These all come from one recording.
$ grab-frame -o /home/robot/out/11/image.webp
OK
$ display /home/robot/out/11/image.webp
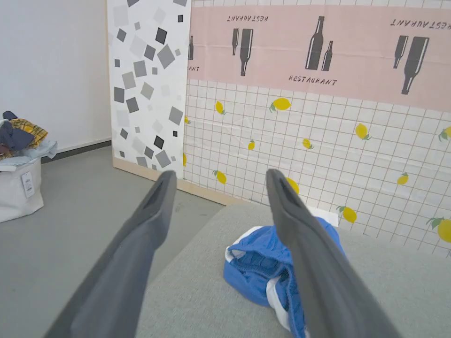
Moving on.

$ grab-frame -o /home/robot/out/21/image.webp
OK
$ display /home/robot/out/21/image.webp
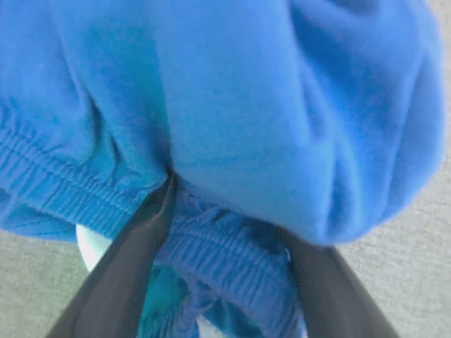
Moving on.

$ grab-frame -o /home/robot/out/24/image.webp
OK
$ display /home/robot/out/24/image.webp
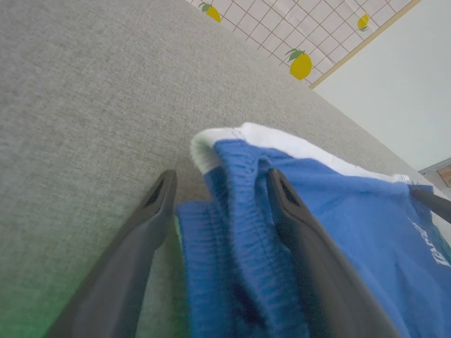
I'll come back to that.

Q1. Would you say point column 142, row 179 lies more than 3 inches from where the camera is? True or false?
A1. true

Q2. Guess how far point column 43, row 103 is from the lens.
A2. 3.5 inches

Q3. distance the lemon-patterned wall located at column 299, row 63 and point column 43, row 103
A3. 31.9 inches

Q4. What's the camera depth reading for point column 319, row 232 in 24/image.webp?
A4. 3.0 inches

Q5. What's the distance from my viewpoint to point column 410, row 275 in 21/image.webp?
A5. 4.1 inches

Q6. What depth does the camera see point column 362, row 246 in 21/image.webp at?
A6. 4.0 inches

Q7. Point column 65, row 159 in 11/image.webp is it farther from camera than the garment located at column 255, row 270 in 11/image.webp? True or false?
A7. true

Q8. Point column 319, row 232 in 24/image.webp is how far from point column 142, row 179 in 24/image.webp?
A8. 2.8 inches

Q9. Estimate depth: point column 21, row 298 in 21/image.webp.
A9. 3.6 inches

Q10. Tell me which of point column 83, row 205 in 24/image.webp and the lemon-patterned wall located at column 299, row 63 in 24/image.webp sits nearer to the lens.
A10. point column 83, row 205 in 24/image.webp

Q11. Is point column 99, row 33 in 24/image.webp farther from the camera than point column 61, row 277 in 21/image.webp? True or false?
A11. true

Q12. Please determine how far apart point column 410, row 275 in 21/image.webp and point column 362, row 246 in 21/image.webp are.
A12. 1.1 inches

